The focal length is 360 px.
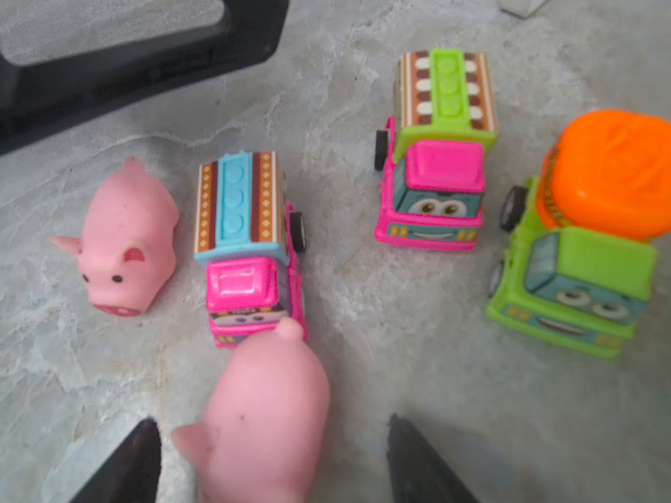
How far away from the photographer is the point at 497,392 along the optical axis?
11.0cm

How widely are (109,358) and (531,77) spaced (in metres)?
0.181

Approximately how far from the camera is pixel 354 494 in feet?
0.334

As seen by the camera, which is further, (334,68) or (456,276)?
(334,68)

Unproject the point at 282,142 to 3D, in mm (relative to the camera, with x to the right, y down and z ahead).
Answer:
(-23, -42, 145)

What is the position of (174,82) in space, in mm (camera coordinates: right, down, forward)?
(-39, -38, 80)

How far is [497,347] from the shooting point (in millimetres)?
114

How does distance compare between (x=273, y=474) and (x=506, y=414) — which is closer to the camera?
(x=273, y=474)

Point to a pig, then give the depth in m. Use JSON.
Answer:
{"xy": [265, 443], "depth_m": 0.084}

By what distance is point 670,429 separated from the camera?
106 millimetres

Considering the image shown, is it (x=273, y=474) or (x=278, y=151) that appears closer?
(x=273, y=474)

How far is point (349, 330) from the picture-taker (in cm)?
11.7

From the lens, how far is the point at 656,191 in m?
0.089

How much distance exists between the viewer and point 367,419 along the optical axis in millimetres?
108

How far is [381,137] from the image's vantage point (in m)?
0.127

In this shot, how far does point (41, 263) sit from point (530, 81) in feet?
0.666

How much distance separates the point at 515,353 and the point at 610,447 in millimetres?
26

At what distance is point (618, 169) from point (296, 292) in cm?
8.0
